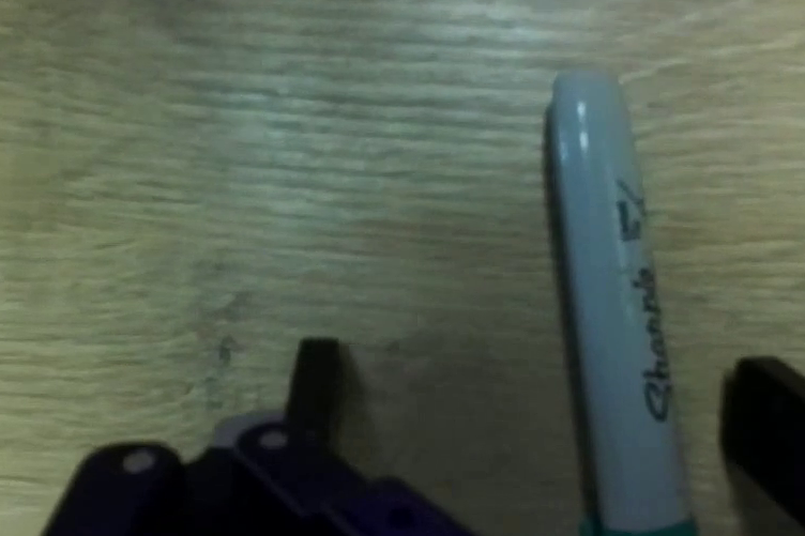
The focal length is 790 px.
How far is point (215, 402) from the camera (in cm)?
16.6
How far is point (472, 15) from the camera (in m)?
0.16
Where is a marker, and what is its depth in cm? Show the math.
Location: (639, 514)
Edges: (563, 314), (660, 305)
Size in pixels = √((660 - 563)² + (314 - 305)²) = 97 px
Real size ≈ 1.8 cm
Depth = focal length · real size / size in pixels = 790 · 1.8 / 97 = 14.7 cm
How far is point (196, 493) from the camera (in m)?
0.11
